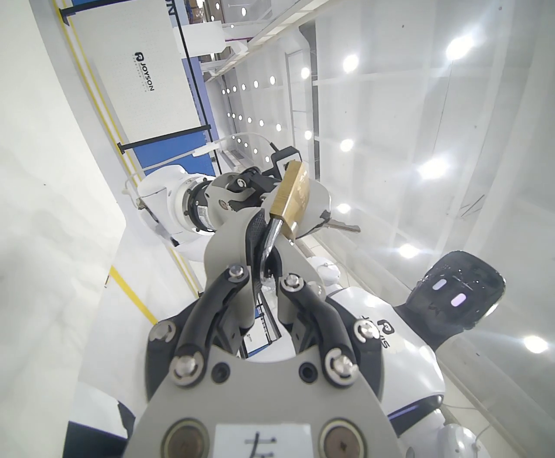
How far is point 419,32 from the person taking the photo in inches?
210.84

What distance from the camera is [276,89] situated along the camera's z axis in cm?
1007.7

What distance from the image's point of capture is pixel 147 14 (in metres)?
2.06

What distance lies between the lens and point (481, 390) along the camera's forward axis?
6.22 meters

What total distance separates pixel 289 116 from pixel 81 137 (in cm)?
1120.1

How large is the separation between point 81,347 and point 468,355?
1000.6 centimetres

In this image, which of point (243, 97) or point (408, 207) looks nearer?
point (408, 207)

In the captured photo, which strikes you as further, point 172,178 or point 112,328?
point 112,328

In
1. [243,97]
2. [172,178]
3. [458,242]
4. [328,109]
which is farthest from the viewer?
[243,97]

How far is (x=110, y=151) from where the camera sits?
2.40 m

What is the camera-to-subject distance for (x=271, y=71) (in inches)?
389.47

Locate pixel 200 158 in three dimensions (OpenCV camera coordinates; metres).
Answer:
(-1.047, -1.081, 3.108)

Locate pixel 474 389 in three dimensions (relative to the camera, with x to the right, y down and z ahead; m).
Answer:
(7.183, 5.615, 6.449)

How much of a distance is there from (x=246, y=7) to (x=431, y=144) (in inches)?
391.70

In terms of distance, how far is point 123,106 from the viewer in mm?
2471

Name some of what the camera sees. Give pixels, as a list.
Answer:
- key (344, 226)
- shackle (268, 245)

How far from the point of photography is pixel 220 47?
8.48 metres

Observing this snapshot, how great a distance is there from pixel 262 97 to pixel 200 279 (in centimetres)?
1049.2
